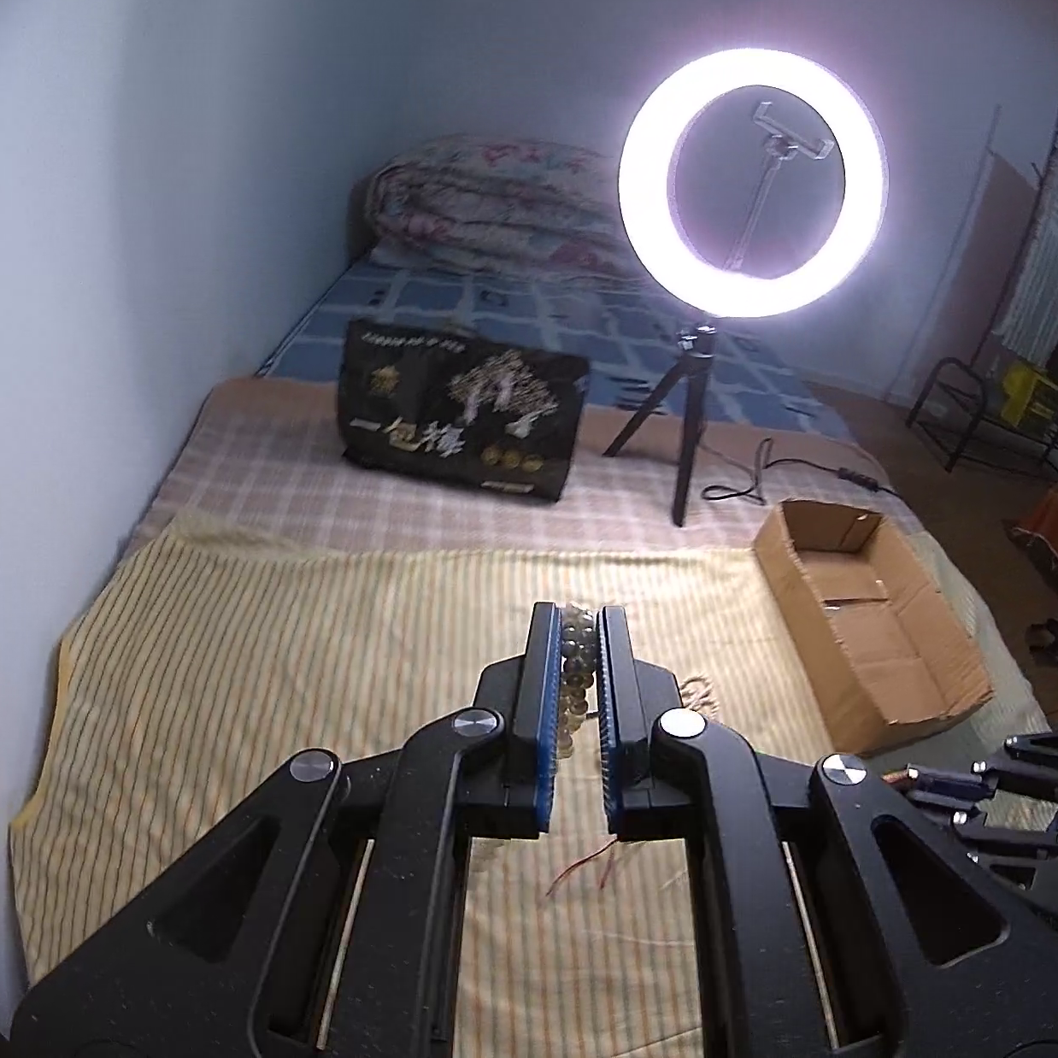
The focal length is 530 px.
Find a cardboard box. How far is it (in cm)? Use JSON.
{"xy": [893, 670], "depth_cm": 42.3}
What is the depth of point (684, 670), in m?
0.399
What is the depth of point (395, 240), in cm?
103.7
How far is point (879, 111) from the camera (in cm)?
132.2
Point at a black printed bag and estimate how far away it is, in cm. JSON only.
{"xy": [427, 403], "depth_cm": 47.7}
